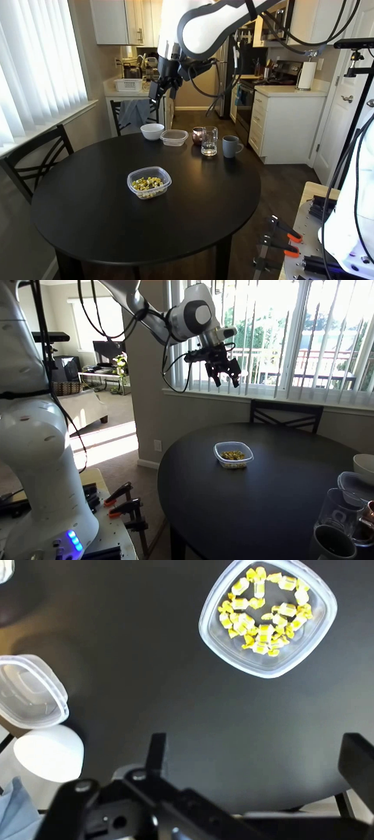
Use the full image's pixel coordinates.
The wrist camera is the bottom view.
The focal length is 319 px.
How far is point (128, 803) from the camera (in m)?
0.11
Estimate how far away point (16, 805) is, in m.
1.33
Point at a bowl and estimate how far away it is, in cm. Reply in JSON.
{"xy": [268, 671], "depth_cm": 55.2}
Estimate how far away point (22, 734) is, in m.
0.82
